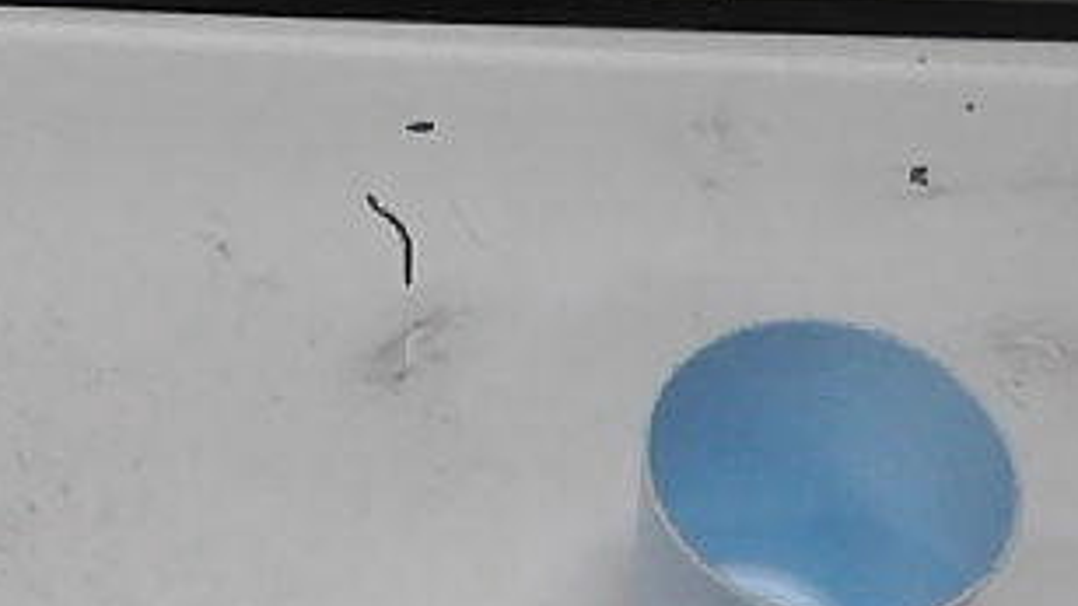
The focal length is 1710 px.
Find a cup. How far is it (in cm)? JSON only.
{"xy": [827, 506], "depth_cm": 40.1}
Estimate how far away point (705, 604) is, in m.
0.342
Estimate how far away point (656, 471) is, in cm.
37.8
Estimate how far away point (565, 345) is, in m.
0.462
